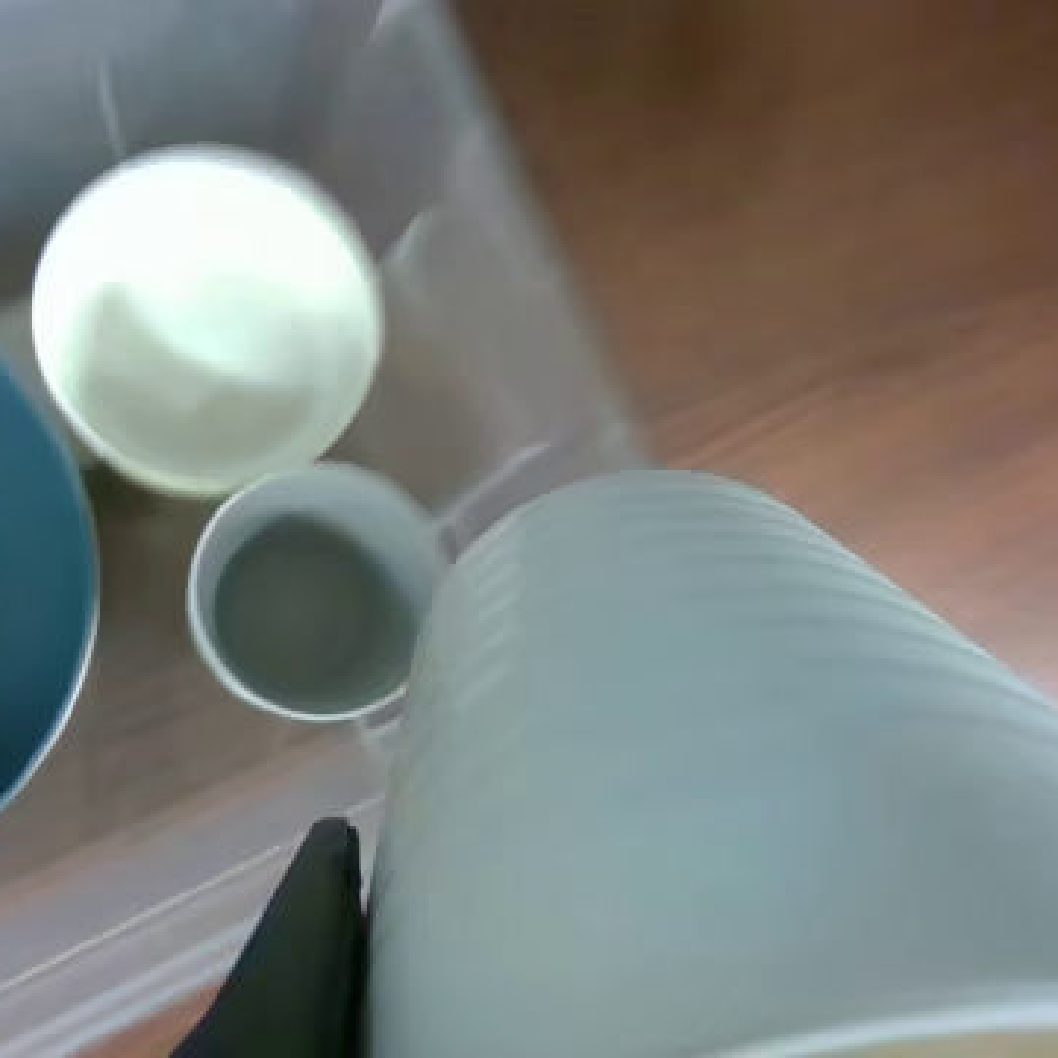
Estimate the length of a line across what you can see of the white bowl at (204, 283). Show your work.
Actual span: about 12.3 cm
Opposite edges: (42, 375), (369, 258)
Apparent span = sqrt((369 - 42)^2 + (375 - 258)^2) = 347 px
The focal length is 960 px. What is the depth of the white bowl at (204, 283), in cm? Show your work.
Distance = focal length * actual span / apparent span = 960 * 12.3 / 347 = 34.0 cm
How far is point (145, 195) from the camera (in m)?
0.337
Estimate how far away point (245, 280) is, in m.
0.377
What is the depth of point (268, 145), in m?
0.389
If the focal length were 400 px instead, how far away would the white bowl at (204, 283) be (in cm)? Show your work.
Distance = focal length * actual span / apparent span = 400 * 12.3 / 347 = 14.2 cm
